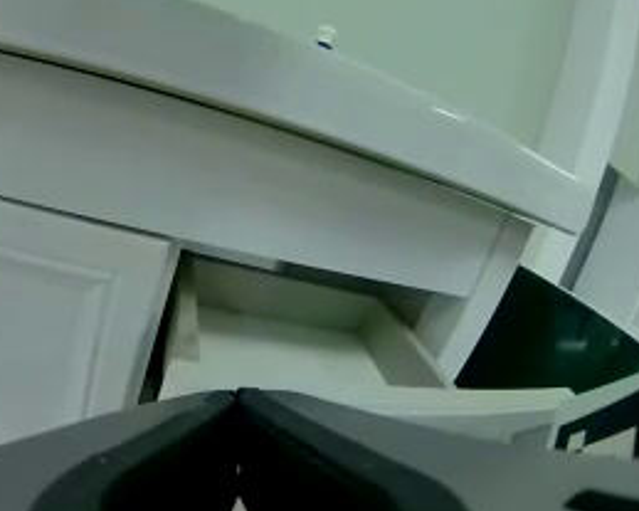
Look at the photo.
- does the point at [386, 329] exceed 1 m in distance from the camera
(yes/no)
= No
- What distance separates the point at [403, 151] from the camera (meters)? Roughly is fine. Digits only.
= 0.23
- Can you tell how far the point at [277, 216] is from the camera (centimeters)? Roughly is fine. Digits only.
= 25
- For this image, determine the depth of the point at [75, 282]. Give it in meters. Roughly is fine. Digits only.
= 0.22
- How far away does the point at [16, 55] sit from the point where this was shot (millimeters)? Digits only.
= 149
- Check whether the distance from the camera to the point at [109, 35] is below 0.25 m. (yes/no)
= Yes
